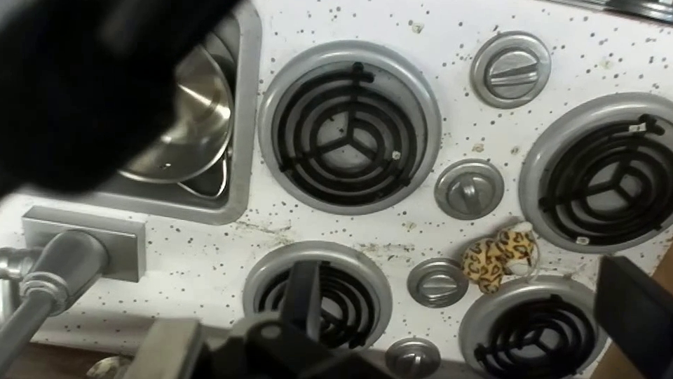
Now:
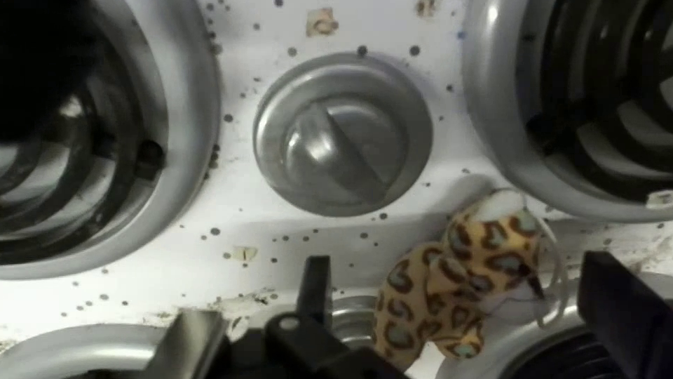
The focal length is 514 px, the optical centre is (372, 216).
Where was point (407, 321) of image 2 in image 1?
[478, 263]
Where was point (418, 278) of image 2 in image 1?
[484, 249]
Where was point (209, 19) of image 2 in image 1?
[442, 138]
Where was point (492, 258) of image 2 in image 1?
[516, 246]
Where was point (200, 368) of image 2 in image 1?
on the gripper
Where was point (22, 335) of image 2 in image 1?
[298, 239]
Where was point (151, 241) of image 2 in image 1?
[377, 210]
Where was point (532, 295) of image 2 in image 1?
[527, 263]
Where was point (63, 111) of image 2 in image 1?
[386, 155]
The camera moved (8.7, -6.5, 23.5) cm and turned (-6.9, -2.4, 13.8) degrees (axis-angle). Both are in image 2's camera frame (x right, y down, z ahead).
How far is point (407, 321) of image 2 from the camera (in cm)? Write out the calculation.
Match in image 1: (478, 263)
Lens distortion: small
Without the rotation = (478, 263) rotated by (6.9, 2.4, -13.8) degrees = (501, 172)
Disparity in y = 172 - 321 = -149 px
Pixels from centre = 172 - 216 = -44 px
Depth = (focal length * move down - pixels from centre * move ahead) / disparity = (514 * (-6.5) - (-44) * 23.5) / (-149) = (-3341 - (-1034)) / (-149) = -2307 / (-149) = 15.5 cm
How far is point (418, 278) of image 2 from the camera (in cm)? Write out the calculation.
Match in image 1: (484, 249)
Lens distortion: small
Without the rotation = (484, 249) rotated by (6.9, 2.4, -13.8) degrees = (504, 157)
Disparity in y = 157 - 278 = -121 px
Pixels from centre = 157 - 216 = -59 px
Depth = (focal length * move down - pixels from centre * move ahead) / disparity = (514 * (-6.5) - (-59) * 23.5) / (-121) = (-3341 - (-1386.5)) / (-121) = -1954.5 / (-121) = 16.2 cm
